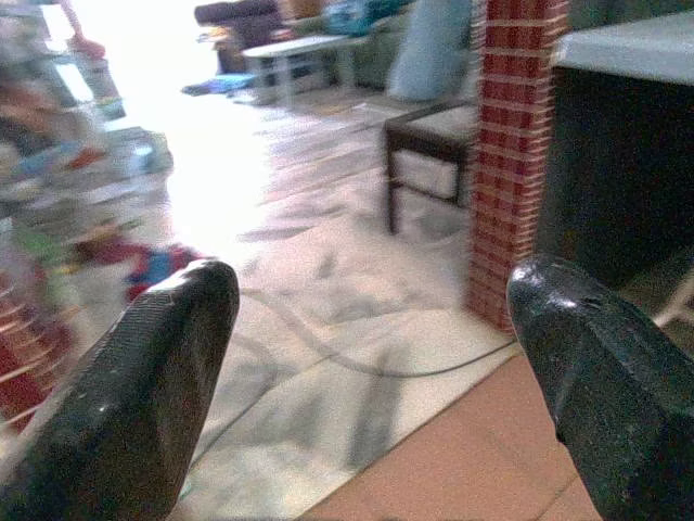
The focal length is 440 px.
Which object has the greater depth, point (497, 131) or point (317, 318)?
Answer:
Point (317, 318)
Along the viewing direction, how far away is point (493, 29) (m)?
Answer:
0.776 metres
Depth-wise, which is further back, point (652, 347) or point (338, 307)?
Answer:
Point (338, 307)
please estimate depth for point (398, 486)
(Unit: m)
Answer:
0.807 metres
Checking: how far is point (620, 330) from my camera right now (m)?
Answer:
0.067 metres
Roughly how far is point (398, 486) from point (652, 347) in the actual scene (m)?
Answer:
0.846 metres
